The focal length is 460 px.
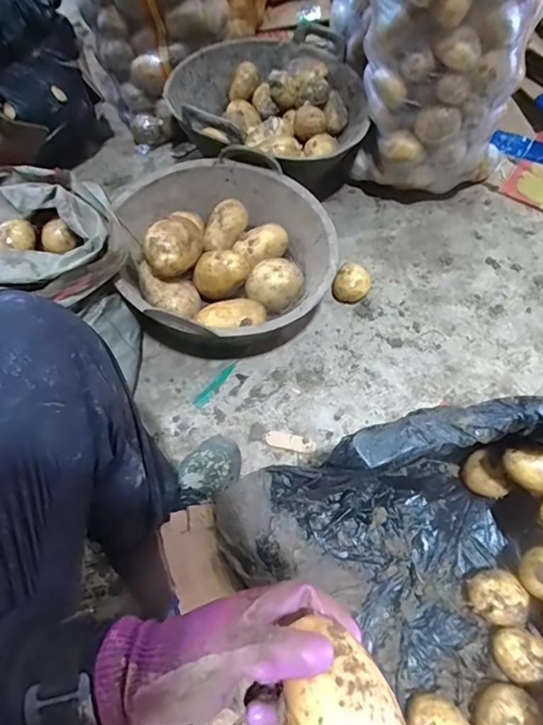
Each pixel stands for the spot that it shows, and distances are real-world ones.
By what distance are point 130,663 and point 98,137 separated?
1.11m

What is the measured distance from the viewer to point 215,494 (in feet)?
2.07

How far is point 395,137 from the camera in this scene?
84.2 cm

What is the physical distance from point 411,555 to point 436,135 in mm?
707

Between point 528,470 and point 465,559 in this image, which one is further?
point 465,559

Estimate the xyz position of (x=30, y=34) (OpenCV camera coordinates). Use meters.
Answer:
(-0.451, -0.613, 0.855)

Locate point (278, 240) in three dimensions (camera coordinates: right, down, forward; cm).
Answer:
(1.3, -22.1, 82.7)

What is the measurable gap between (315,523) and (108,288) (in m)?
0.47

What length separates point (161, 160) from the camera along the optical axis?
107.7 cm

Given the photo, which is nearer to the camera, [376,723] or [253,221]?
[376,723]

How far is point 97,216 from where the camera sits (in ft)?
2.10

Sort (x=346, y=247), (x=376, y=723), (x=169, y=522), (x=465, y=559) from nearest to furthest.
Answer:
(x=376, y=723), (x=169, y=522), (x=465, y=559), (x=346, y=247)

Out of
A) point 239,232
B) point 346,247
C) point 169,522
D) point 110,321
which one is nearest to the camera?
point 169,522

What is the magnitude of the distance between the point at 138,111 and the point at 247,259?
1.702ft

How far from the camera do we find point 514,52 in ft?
2.44

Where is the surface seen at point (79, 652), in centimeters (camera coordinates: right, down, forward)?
(-11.2, 16.9, 26.7)

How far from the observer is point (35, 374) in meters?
0.30

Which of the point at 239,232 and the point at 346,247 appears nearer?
the point at 239,232

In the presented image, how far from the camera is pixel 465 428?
1.595 ft

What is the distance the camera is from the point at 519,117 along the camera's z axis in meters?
1.02

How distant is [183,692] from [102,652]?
51 mm

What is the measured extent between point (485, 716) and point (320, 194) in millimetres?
992

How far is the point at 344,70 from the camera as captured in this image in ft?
3.14
